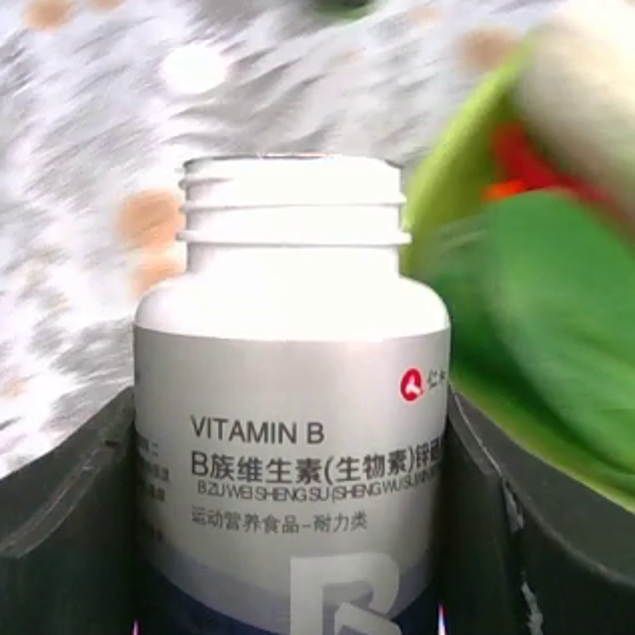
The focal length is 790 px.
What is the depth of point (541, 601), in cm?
8.1
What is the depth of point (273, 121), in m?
0.472
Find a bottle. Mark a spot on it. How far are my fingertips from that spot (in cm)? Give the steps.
Where the fingertips would meet: pixel (295, 406), depth ≈ 14.9 cm
Bottle: pixel (291, 361), depth ≈ 10.4 cm
Forward = object depth - fingertip depth = 10.4 - 14.9 = -4.5 cm
Right of the fingertips ≈ 0.0 cm
Down from the fingertips ≈ -1.2 cm
Total distance = sqrt(forward^2 + right^2 + down^2) = sqrt((-4.5)^2 + 0.0^2 + (-1.2)^2) = 4.7 cm
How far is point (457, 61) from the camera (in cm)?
49.3
